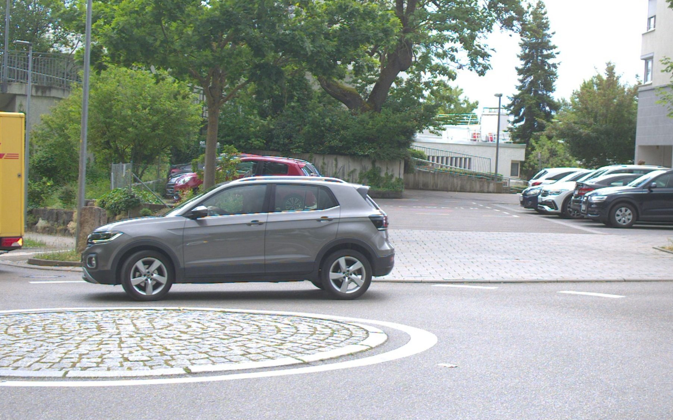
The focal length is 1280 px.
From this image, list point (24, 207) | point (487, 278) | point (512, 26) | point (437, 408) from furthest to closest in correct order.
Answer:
point (512, 26) > point (24, 207) > point (487, 278) > point (437, 408)

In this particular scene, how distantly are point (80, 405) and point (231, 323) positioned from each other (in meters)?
4.32

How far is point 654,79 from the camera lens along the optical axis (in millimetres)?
62552

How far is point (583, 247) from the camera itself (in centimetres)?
2532

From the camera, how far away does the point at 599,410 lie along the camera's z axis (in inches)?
340

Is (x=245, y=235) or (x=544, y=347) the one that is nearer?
(x=544, y=347)

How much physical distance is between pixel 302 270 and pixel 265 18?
35.6ft

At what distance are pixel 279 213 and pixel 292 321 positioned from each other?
3.26 m

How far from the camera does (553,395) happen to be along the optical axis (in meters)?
9.17

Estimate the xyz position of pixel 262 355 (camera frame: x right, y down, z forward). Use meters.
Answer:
(-0.62, 1.22, 10.80)

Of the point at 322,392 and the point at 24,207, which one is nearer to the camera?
the point at 322,392

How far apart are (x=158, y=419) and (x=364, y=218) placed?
8.69m

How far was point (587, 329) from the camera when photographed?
1346 cm

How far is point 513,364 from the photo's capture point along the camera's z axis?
1063cm

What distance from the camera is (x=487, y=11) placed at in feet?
185

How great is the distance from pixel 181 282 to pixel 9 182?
6.19m

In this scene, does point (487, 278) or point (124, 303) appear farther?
point (487, 278)

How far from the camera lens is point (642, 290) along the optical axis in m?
18.0

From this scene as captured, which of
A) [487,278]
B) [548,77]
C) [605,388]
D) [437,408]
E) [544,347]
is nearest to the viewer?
[437,408]

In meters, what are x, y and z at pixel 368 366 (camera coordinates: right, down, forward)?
(0.26, 1.26, 10.40)

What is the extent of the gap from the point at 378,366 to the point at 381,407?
198cm

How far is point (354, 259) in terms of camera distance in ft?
54.0

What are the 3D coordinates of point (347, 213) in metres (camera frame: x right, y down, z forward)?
(0.14, 0.04, 16.47)
